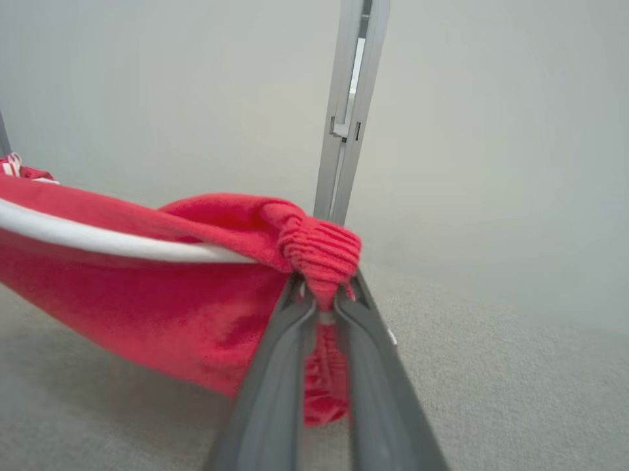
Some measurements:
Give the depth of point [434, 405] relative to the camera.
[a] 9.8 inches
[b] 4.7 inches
a
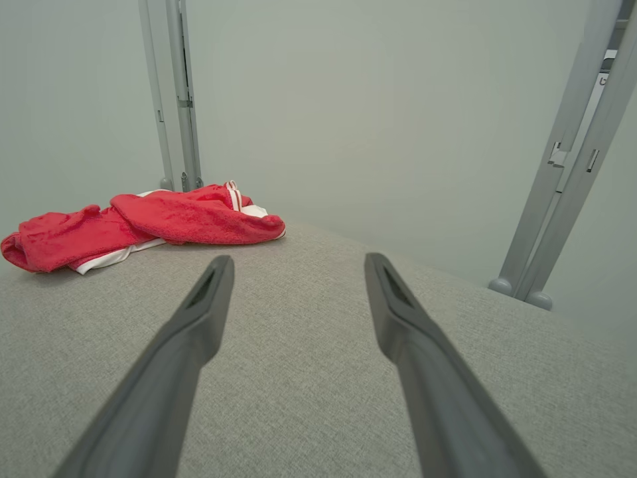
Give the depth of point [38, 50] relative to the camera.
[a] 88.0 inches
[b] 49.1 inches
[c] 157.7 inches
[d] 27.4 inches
d
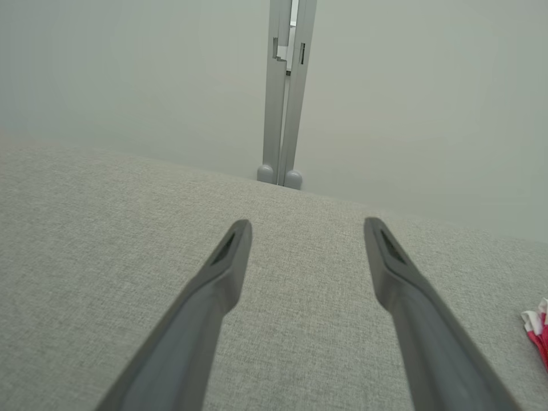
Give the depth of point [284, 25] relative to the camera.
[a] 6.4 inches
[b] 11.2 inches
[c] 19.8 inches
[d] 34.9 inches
c
